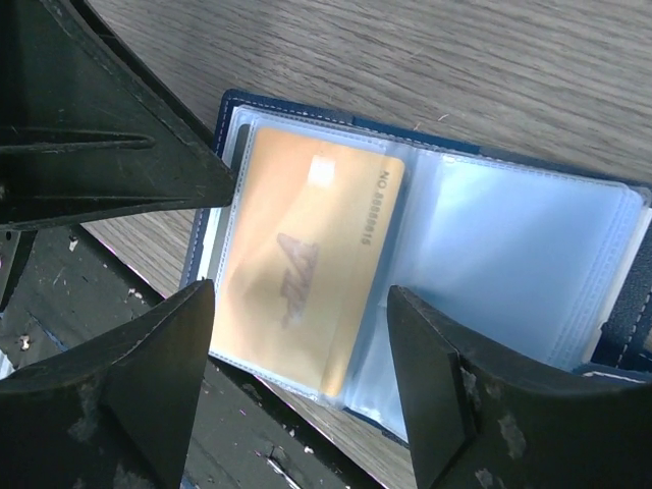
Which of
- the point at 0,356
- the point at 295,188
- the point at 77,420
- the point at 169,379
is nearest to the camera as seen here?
the point at 77,420

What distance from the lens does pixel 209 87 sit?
0.191 metres

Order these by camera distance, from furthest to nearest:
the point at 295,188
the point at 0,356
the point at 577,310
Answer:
the point at 0,356 > the point at 295,188 > the point at 577,310

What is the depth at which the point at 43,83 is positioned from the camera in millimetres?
117

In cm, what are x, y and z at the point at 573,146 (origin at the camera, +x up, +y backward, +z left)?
(2.9, -13.1, -7.2)

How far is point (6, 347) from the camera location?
0.263 meters

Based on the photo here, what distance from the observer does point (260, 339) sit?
0.535ft

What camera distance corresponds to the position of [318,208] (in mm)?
150

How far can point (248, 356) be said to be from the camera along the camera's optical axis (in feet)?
0.544

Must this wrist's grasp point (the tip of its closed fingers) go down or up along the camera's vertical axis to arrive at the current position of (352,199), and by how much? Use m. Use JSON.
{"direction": "up", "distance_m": 0.032}

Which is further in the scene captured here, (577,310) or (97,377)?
(577,310)

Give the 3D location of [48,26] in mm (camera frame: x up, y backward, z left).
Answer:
(57, -112, 73)

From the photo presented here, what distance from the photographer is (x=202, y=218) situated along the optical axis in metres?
0.176

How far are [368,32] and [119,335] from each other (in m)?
0.130

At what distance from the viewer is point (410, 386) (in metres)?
0.120

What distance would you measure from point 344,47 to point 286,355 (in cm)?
11.4

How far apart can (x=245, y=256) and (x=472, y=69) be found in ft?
0.327

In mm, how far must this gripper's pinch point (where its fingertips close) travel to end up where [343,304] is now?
17

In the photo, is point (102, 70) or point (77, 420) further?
point (102, 70)

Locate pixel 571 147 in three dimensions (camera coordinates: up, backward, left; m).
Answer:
(0.028, -0.131, -0.071)

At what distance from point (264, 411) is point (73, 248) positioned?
14.3cm

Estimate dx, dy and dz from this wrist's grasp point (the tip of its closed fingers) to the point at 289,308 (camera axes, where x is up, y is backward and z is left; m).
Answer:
(-0.005, -0.008, 0.003)

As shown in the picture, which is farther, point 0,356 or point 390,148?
point 0,356

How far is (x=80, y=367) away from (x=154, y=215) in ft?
0.467

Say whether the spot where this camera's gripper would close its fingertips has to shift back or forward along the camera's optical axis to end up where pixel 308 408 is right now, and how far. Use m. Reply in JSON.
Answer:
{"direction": "forward", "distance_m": 0.026}

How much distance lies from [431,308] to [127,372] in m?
0.078

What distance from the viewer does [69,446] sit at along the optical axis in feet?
0.198
